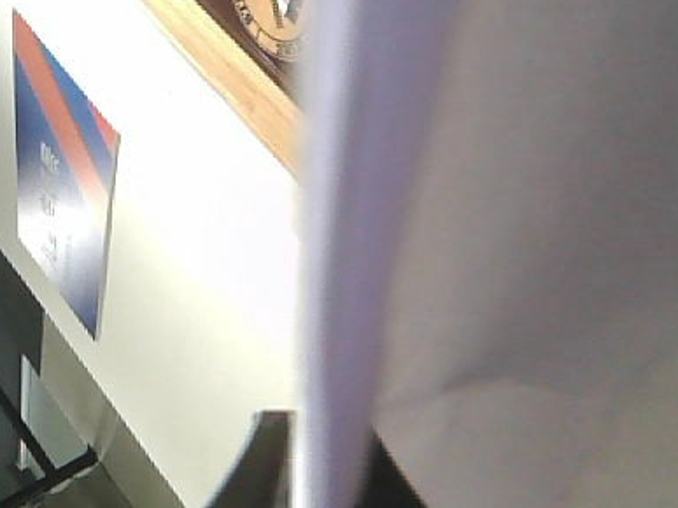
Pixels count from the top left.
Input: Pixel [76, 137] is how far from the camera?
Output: about 52.5 inches
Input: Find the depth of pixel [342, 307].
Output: about 10.8 inches
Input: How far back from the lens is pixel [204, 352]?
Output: about 50.9 inches
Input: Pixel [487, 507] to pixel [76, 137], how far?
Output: about 44.1 inches
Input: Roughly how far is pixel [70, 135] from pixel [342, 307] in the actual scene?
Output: about 45.9 inches
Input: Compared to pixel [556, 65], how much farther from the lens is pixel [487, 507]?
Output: about 2.5 inches
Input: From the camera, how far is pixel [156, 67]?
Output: about 42.2 inches
